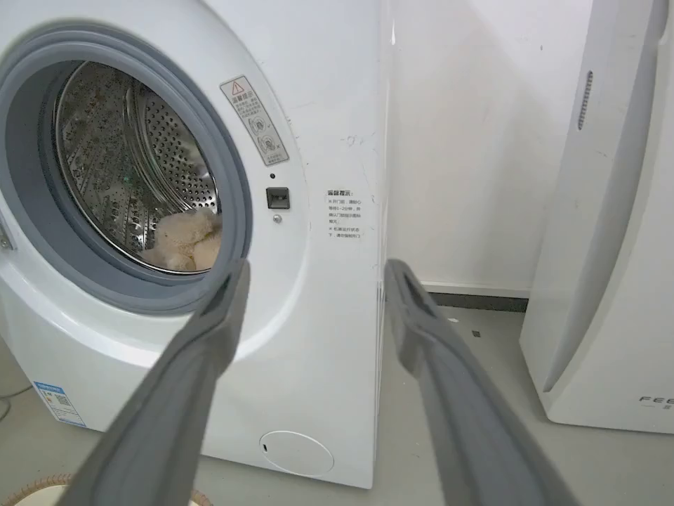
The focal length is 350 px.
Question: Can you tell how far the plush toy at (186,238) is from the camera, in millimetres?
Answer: 574 millimetres.

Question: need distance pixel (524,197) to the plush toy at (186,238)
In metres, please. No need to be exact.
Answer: 0.71 metres.

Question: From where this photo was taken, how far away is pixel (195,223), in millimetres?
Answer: 572 millimetres.

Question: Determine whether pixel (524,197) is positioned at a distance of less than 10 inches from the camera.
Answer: No.

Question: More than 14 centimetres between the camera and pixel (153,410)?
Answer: No.

